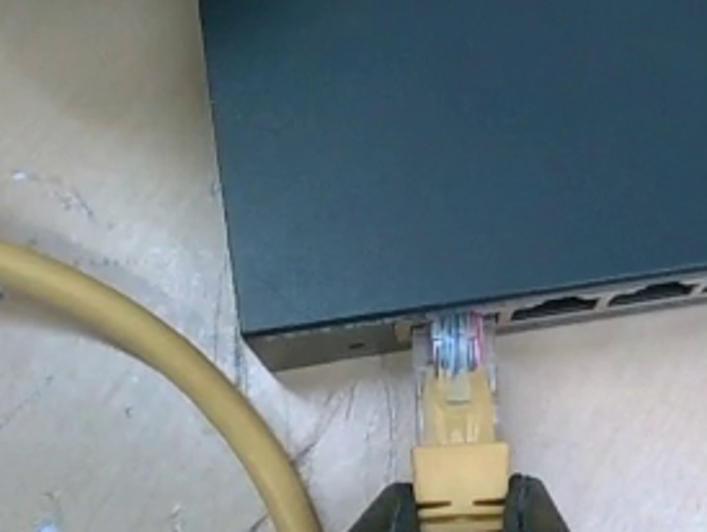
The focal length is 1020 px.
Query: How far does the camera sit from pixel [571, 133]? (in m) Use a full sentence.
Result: The camera sees pixel [571, 133] at a depth of 0.134 m.
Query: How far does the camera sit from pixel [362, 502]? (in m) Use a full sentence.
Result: The camera sees pixel [362, 502] at a depth of 0.148 m.
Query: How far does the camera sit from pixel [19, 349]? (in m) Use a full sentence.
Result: The camera sees pixel [19, 349] at a depth of 0.157 m.
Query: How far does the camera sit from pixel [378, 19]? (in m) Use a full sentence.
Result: The camera sees pixel [378, 19] at a depth of 0.140 m.
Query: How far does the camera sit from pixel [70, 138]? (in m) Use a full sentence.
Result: The camera sees pixel [70, 138] at a depth of 0.166 m.
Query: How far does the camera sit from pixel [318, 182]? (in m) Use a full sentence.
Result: The camera sees pixel [318, 182] at a depth of 0.135 m.
